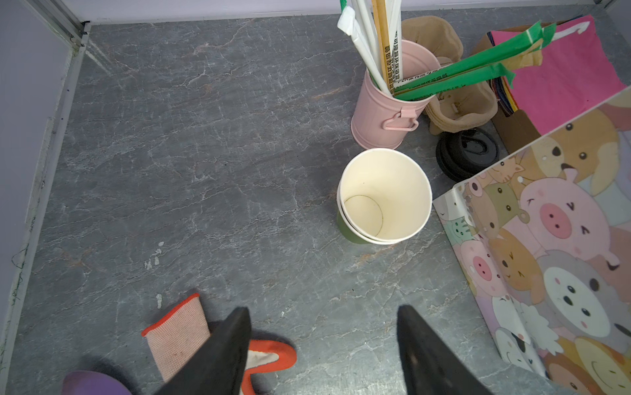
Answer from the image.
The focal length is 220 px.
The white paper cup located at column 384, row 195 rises 122 mm from the table.
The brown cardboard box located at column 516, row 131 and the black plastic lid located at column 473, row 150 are 91 mm apart.
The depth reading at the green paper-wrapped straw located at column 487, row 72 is 206 mm.
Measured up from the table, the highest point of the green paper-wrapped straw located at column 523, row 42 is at 203 mm.
